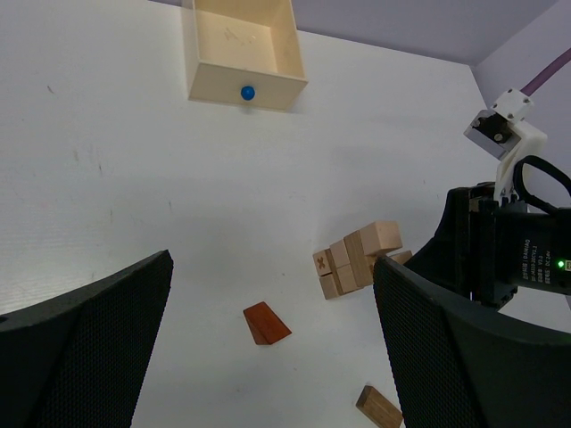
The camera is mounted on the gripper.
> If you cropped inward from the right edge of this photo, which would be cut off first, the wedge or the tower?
The tower
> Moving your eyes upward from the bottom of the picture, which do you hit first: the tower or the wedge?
The wedge
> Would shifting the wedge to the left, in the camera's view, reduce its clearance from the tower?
No
